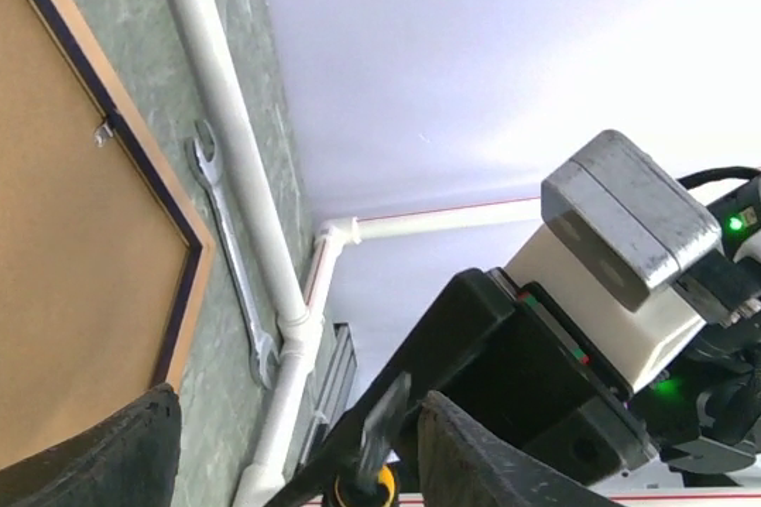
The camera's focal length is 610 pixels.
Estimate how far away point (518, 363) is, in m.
0.206
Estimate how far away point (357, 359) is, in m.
0.887
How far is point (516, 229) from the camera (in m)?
0.729
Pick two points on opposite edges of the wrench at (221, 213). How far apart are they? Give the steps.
Physical size ≈ 22.1 cm
Endpoints: (195, 124), (270, 379)
Size in pixels = sqrt((270 - 195)^2 + (379 - 124)^2) = 266 px
